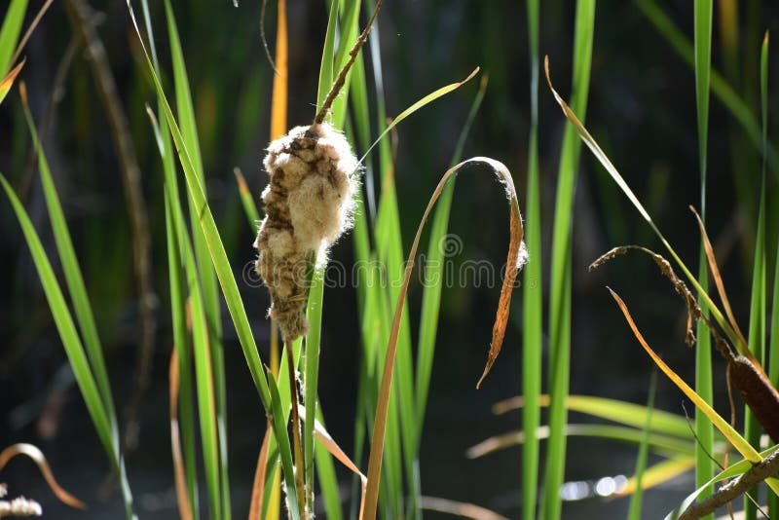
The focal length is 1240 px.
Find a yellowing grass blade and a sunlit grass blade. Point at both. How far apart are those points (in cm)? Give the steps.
Yellowing grass blade: pixel (719, 281), depth ≈ 92.8 cm
Sunlit grass blade: pixel (436, 270), depth ≈ 102.1 cm
Offset across the image ≈ 20.8 cm
Depth offset = 102.1 - 92.8 = 9.3 cm
Distance = √(offset across the image² + depth offset²) = √(20.8² + 9.3²) = 22.8 cm
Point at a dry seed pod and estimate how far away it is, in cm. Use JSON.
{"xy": [303, 214], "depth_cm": 78.9}
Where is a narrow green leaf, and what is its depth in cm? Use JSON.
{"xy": [75, 278], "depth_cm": 101.1}
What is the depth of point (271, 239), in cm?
80.4
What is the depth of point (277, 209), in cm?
80.5
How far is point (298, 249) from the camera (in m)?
0.800
